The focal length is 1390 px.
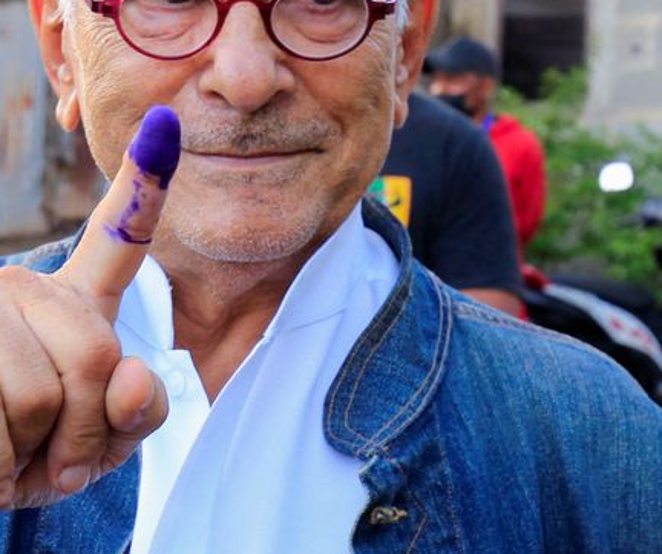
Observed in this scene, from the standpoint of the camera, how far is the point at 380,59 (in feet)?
5.51

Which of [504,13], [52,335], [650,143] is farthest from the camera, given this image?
[504,13]

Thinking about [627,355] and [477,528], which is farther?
[627,355]

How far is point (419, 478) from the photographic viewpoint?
1633 mm

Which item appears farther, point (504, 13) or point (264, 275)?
point (504, 13)

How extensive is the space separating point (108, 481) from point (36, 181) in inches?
449

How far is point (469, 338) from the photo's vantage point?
5.97 ft

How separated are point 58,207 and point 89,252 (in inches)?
477

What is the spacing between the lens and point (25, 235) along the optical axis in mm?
12680

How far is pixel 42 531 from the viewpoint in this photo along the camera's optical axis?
1.56 metres

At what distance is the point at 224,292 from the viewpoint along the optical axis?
5.59 feet

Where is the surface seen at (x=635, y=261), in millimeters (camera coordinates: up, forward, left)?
(79, 6970, -1493)

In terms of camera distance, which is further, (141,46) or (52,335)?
(141,46)

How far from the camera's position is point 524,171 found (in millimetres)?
5862

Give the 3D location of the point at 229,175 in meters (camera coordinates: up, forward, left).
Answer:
(0.12, 1.59, 0.12)

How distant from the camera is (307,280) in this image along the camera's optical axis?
171 cm

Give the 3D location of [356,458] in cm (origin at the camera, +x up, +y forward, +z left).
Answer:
(-21, 163, -3)

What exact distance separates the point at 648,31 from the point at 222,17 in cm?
801

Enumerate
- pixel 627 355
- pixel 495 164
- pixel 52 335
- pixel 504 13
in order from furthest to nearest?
pixel 504 13, pixel 627 355, pixel 495 164, pixel 52 335

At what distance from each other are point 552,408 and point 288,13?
0.58 meters

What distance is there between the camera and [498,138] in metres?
5.82

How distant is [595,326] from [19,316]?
498cm

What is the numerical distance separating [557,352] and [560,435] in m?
0.12
